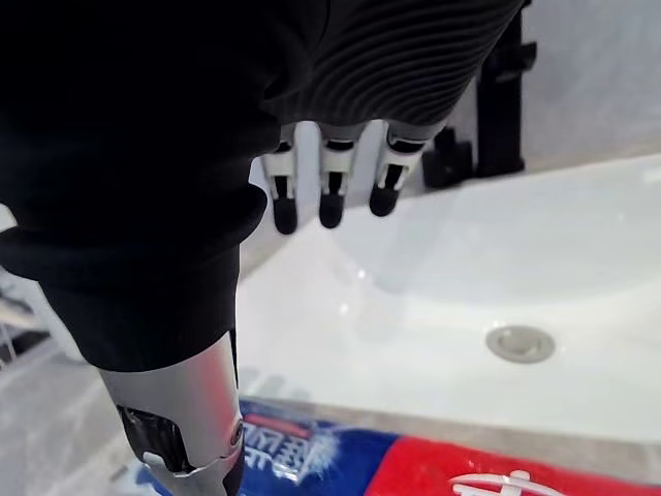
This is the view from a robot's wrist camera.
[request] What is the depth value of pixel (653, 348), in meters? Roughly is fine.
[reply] 0.23 meters.
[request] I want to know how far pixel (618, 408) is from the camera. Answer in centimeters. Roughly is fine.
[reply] 20 centimeters.
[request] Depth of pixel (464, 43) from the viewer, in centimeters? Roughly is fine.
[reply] 6 centimeters.
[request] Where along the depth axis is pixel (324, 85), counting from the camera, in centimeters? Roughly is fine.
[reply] 7 centimeters.
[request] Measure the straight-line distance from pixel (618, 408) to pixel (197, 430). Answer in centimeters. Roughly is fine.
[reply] 27 centimeters.
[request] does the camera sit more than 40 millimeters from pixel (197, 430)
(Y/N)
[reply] Y.
